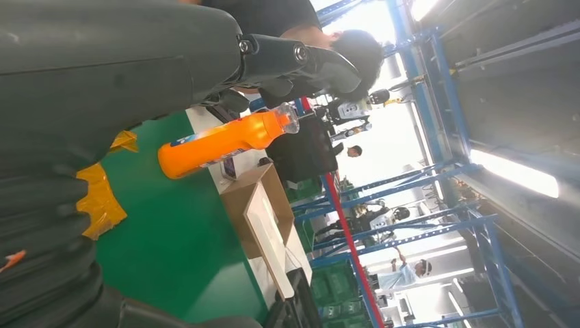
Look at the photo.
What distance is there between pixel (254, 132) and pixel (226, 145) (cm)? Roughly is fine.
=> 6 cm or so.
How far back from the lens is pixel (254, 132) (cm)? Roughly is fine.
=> 58 cm from the camera.
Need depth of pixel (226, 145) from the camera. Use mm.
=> Pixel (226, 145) sits about 588 mm away.
